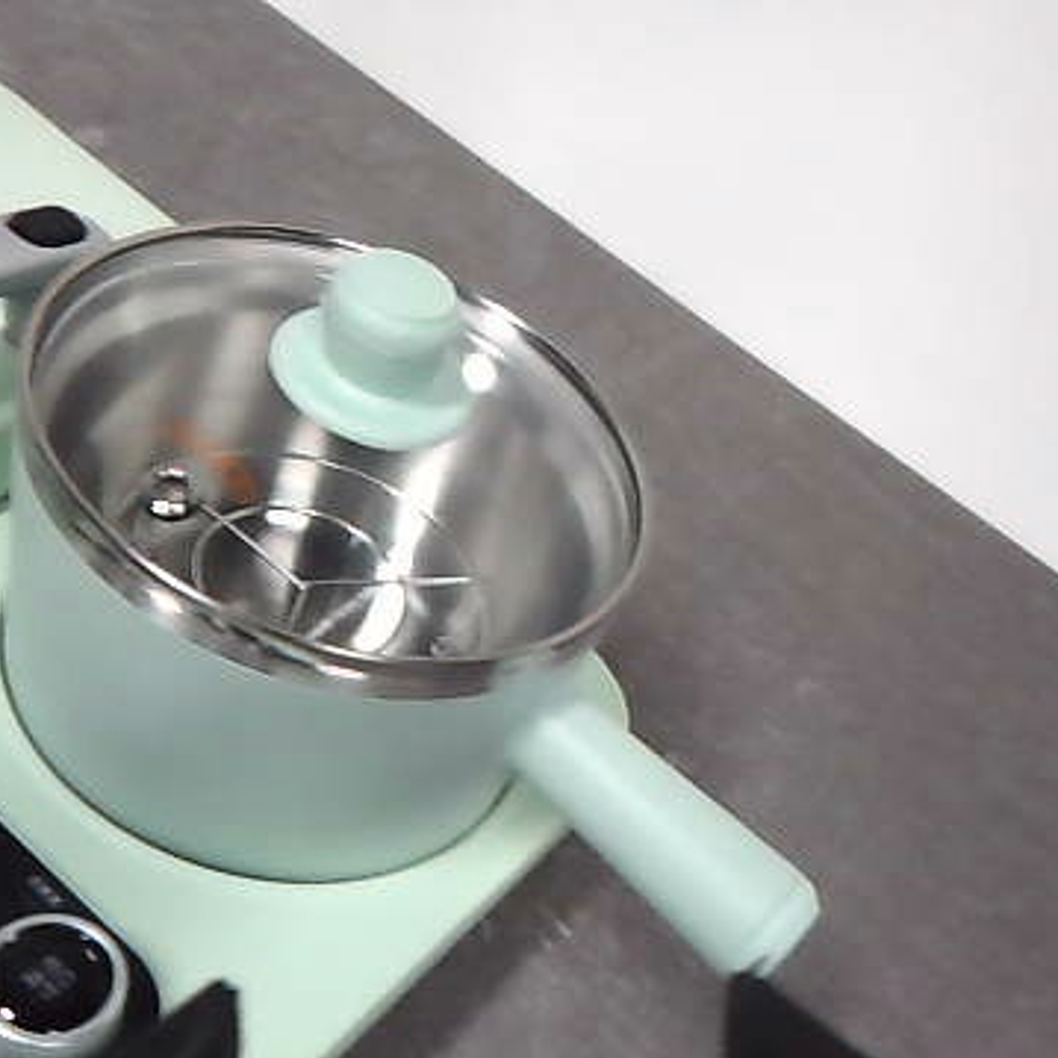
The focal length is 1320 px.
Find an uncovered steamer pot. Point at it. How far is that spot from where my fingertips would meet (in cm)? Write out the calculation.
Where the fingertips would meet: at (491, 1021), depth: about 12.3 cm
Uncovered steamer pot: at (328, 508), depth: about 38.0 cm
Forward = object depth - fingertip depth = 38.0 - 12.3 = 25.7 cm
Right of the fingertips: about -4.5 cm
Down from the fingertips: about -8.5 cm
Total distance = sqrt(forward^2 + right^2 + down^2) = sqrt(25.7^2 + (-4.5)^2 + (-8.5)^2) = 27.4 cm
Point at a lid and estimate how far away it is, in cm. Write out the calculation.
Location: (302, 381)
Opposite edges: (27, 392), (637, 530)
Apparent size = sqrt((637 - 27)^2 + (530 - 392)^2) = 625 px
True size: about 15.1 cm
Distance = focal length * true size / apparent size = 1320 * 15.1 / 625 = 31.9 cm
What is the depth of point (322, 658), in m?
0.28
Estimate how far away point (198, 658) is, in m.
0.29
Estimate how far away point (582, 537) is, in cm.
35.1
